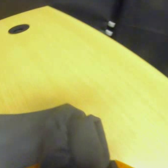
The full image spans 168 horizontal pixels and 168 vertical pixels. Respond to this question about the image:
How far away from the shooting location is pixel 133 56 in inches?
10.48

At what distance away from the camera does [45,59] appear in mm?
254

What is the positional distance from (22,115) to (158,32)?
54.5 centimetres

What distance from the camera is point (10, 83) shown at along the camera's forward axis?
21.3 cm

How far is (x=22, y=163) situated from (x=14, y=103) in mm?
91

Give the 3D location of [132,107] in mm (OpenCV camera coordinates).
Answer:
(59, 32, 186)

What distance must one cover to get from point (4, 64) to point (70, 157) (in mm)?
209

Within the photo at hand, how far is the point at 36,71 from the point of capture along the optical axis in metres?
0.233

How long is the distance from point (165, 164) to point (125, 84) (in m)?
0.128

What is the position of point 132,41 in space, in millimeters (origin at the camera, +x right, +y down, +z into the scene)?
(195, -195, 600)

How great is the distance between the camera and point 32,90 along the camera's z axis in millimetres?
205

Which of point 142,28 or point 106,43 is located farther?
point 142,28

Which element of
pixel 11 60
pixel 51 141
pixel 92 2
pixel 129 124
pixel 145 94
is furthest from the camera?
pixel 92 2

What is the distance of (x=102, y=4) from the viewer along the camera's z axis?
54.7cm

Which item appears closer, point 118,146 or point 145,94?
point 118,146

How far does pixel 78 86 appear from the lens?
210 millimetres

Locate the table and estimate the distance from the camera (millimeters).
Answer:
(57, 74), 228 millimeters

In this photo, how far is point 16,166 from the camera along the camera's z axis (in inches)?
4.88
